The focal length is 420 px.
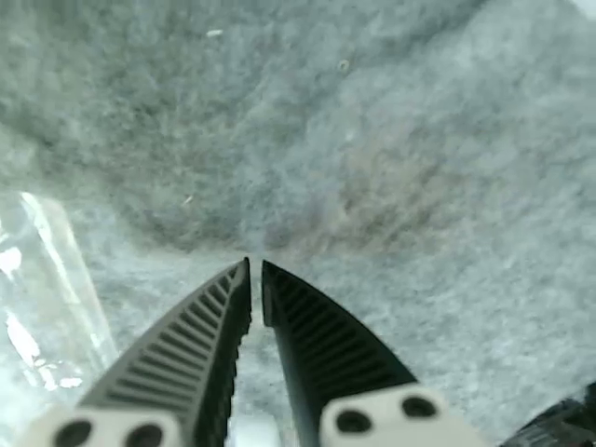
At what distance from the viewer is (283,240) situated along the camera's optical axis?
0.446 feet

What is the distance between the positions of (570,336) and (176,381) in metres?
0.151

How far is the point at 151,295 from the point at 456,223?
0.344 feet

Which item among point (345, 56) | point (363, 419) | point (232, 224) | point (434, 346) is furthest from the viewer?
point (434, 346)

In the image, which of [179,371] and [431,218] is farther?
[431,218]

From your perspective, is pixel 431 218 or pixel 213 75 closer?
pixel 213 75

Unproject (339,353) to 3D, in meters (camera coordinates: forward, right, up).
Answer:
(0.095, 0.010, -0.029)

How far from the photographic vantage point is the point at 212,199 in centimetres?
12.8

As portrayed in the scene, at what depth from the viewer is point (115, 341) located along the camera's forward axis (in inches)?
6.05

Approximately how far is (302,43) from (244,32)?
0.015 m

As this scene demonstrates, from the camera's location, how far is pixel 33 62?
0.353 ft

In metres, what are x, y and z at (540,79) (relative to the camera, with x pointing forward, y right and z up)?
(0.114, 0.066, 0.039)

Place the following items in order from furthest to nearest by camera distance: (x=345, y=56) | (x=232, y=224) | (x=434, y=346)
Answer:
(x=434, y=346)
(x=232, y=224)
(x=345, y=56)

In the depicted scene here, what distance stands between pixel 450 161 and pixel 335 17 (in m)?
0.053

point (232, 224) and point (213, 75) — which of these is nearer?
point (213, 75)

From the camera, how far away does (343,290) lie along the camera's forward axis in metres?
0.147

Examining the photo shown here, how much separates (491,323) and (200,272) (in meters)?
0.108

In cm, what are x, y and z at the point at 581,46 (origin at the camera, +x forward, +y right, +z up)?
(11.0, 7.5, 4.7)

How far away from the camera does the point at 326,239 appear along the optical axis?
13.6cm

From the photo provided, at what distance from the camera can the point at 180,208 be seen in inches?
5.08

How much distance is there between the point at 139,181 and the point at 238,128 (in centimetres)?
3.4

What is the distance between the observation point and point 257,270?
0.141 meters

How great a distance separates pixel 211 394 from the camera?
86 millimetres
